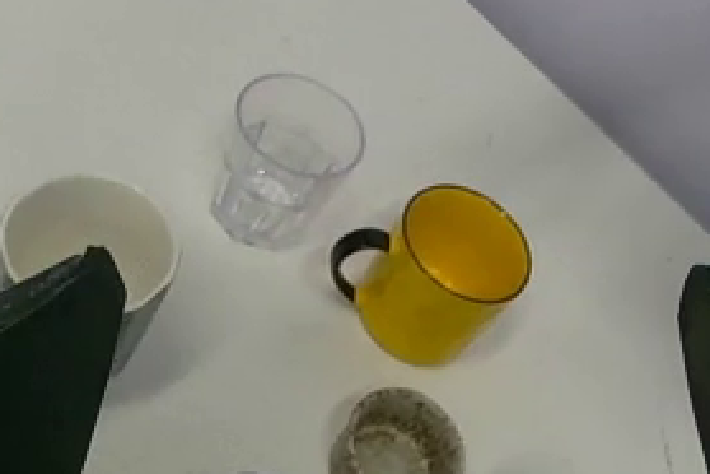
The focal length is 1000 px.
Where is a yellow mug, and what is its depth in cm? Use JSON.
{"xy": [416, 307], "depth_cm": 60.1}
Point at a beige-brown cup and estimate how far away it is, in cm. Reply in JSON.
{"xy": [398, 449], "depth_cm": 59.2}
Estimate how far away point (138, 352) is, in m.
0.566
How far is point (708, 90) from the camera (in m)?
0.875
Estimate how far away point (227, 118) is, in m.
0.711
